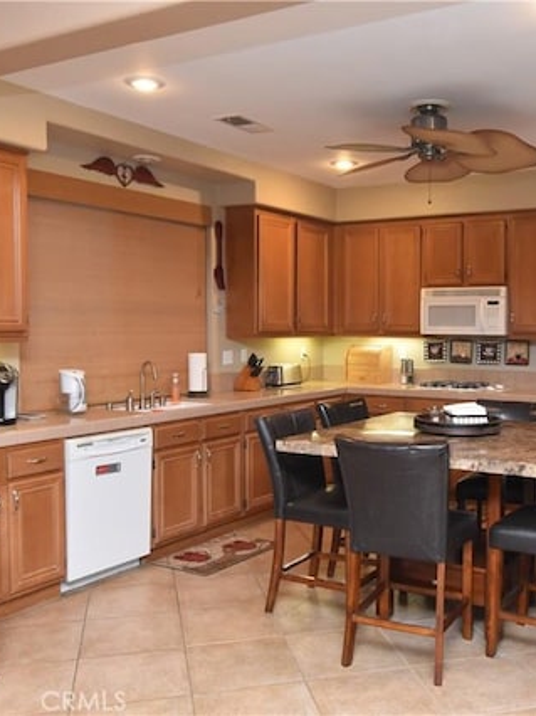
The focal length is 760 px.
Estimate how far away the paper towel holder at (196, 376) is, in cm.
528.9
